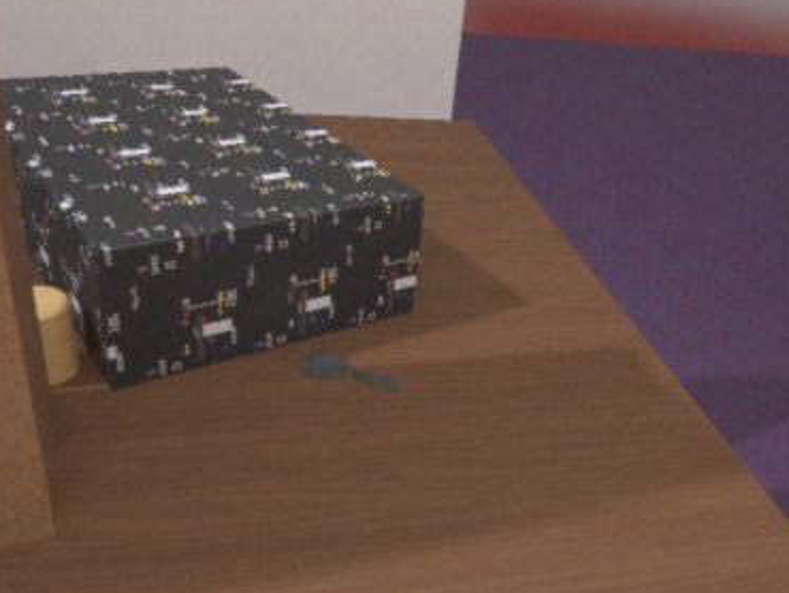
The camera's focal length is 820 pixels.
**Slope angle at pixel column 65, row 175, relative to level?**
0°.

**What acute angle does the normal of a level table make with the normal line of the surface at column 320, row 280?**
90°.

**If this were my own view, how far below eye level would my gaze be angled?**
29°.

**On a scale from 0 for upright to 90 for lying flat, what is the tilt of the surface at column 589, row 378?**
90°.

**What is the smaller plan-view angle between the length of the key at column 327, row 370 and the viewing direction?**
70°.

